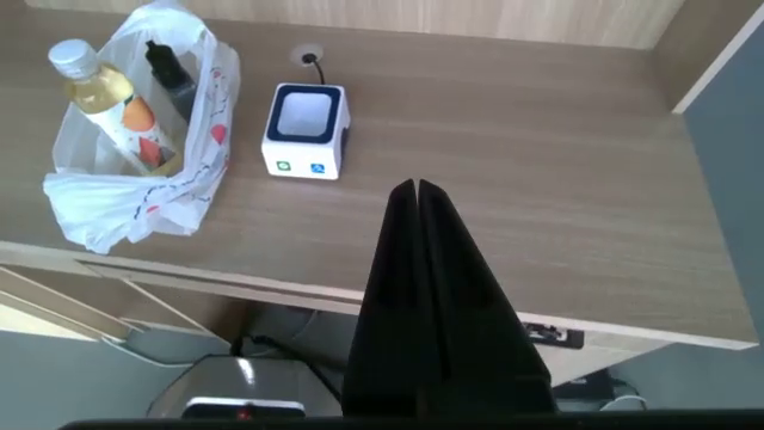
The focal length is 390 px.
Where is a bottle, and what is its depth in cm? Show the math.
Position in the image: (99, 88)
Opposite edges: (98, 124), (134, 91)
Apparent span = √((134 - 98)² + (124 - 91)²) = 49 px
Physical span ≈ 5.5 cm
Distance from the camera = focal length · physical span / apparent span = 390 · 5.5 / 49 = 43.8 cm
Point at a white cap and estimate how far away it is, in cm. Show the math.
Position in the image: (73, 57)
Opposite edges: (61, 73), (89, 45)
Apparent span = √((89 - 61)² + (73 - 45)²) = 40 px
Physical span ≈ 4.0 cm
Distance from the camera = focal length · physical span / apparent span = 390 · 4.0 / 40 = 39.0 cm
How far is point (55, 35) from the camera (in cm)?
67.1
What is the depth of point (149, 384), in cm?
99.5
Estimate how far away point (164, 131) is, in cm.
50.9
